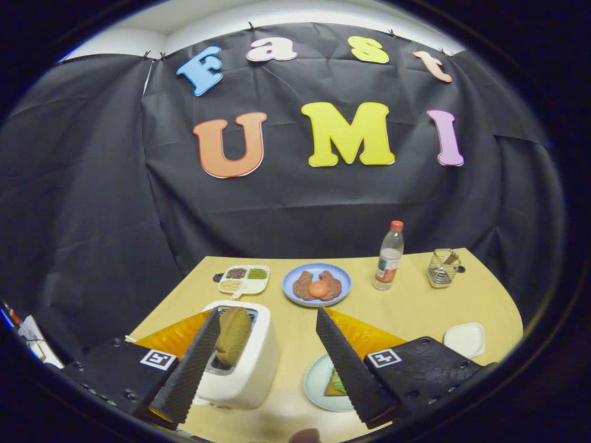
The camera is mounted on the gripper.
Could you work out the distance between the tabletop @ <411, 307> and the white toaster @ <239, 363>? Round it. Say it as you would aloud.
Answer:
forty-seven centimetres
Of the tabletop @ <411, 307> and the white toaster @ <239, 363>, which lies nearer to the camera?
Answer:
the white toaster
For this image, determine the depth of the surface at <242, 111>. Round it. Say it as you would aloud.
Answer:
sixty-nine centimetres
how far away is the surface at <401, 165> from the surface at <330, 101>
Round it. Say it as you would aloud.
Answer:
forty-one centimetres
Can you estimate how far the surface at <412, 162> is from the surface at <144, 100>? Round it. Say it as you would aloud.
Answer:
one hundred twenty-eight centimetres
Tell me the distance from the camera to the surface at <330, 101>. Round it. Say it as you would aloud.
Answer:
sixty-five centimetres
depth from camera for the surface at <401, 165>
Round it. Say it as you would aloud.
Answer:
seventy-one centimetres
